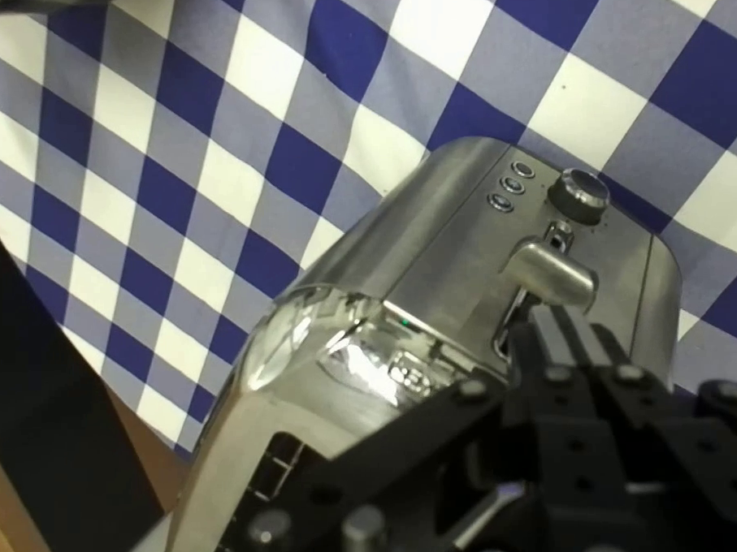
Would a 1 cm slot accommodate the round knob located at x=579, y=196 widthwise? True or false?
false
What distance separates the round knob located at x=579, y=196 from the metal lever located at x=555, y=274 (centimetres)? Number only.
5.5
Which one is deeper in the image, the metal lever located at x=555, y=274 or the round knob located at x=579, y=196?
round knob
